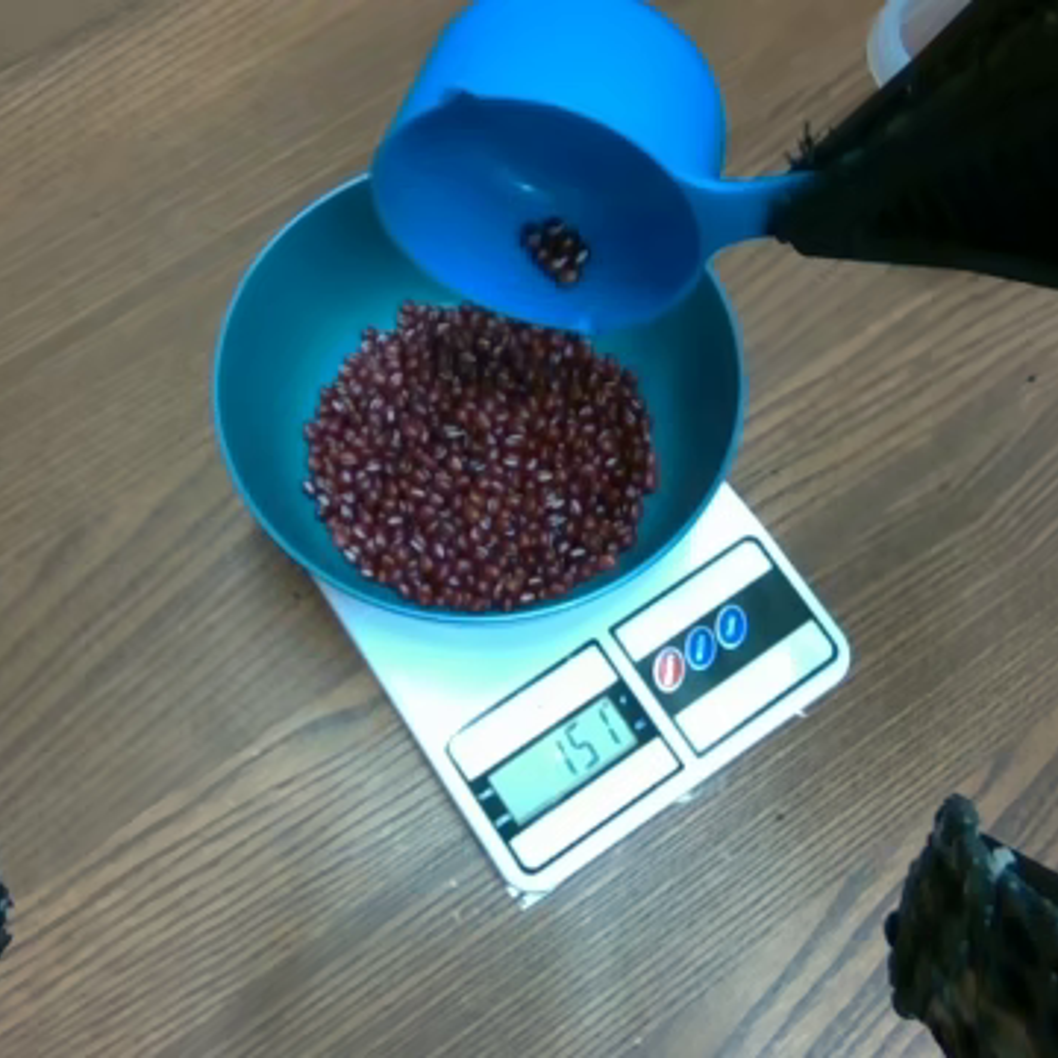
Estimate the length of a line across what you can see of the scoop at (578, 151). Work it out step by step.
Actual size ≈ 8.9 cm
Opposite edges: (429, 274), (699, 52)
Apparent size = √((699 - 429)² + (274 - 52)²) = 350 px
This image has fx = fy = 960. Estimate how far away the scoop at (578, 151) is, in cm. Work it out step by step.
Depth = focal length · actual size / apparent size = 960 · 8.9 / 350 = 24.4 cm
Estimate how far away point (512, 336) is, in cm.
35.6
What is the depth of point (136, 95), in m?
0.48
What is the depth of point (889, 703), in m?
0.36
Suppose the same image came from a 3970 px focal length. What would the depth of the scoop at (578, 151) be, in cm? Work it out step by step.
Depth = focal length · actual size / apparent size = 3970 · 8.9 / 350 = 101.0 cm
